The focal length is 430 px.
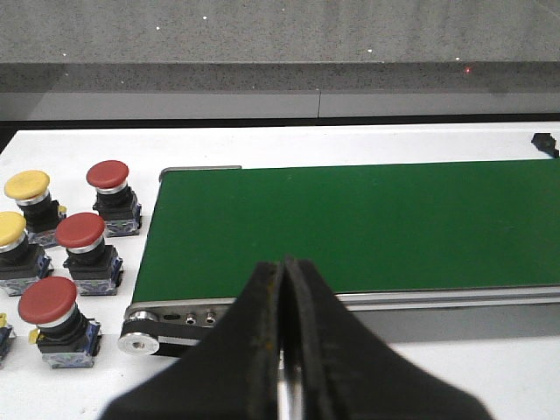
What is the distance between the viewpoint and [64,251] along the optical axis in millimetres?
431

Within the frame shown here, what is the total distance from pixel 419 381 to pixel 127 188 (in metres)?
0.396

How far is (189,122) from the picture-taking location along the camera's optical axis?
1.986ft

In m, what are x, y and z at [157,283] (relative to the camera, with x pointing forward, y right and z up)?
(0.318, -0.091, -0.068)

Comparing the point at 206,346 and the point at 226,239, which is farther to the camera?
the point at 226,239

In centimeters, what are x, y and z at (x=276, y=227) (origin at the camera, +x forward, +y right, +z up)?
(36.2, -0.4, -3.1)

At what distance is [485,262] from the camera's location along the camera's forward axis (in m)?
0.334

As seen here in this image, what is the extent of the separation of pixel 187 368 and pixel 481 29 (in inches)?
26.91

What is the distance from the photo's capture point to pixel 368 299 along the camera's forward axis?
31.5 centimetres

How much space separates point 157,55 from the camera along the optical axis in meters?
0.548

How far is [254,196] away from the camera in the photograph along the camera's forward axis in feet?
1.284

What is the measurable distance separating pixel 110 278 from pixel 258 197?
0.483 feet

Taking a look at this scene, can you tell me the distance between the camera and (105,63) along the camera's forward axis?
533 millimetres

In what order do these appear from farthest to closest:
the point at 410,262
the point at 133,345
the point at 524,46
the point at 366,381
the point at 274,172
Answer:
the point at 524,46
the point at 274,172
the point at 410,262
the point at 133,345
the point at 366,381

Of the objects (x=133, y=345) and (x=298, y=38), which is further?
(x=298, y=38)

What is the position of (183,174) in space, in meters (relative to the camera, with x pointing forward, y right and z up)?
(0.413, -0.094, 0.015)

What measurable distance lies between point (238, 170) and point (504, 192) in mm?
248

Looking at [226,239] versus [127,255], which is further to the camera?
[127,255]

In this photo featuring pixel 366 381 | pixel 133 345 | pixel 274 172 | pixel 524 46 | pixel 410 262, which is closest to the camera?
pixel 366 381

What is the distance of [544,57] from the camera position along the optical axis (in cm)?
55.1

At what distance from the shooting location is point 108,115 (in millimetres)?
593

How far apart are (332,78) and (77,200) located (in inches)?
13.41

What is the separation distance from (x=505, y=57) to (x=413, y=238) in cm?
33.7
